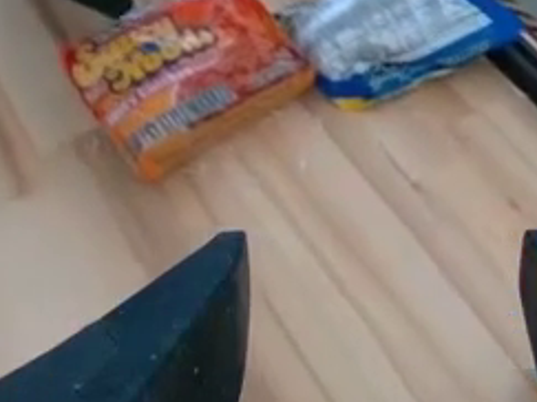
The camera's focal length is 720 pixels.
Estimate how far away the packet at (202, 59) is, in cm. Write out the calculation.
True size ≈ 13.3 cm
Edge pixels: (97, 122), (272, 19)
Size in pixels = √((272 - 97)² + (122 - 19)²) = 203 px
Distance = focal length · true size / size in pixels = 720 · 13.3 / 203 = 47.2 cm
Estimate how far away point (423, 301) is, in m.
0.403
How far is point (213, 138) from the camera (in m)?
0.450
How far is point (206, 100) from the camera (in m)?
0.439
